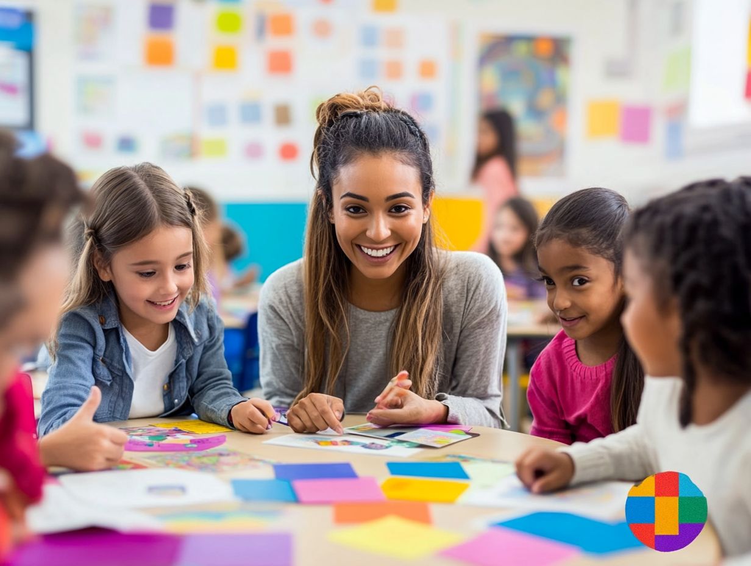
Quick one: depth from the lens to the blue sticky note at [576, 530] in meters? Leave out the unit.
1.19

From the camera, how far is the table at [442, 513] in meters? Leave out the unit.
1.24

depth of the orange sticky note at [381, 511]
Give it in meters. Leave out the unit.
1.24

